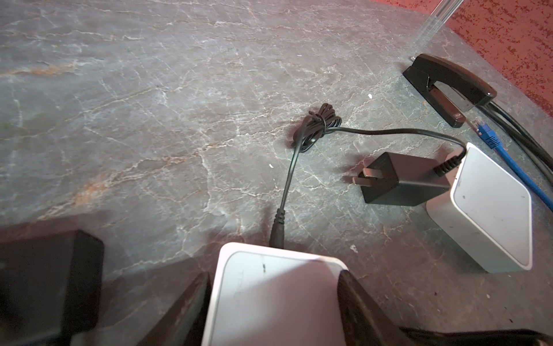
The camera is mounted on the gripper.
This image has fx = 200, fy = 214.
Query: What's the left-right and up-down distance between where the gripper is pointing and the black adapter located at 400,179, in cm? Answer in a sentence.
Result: Shift 8.5 centimeters to the right and 2.5 centimeters up.
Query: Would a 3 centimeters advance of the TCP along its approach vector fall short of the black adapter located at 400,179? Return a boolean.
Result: True
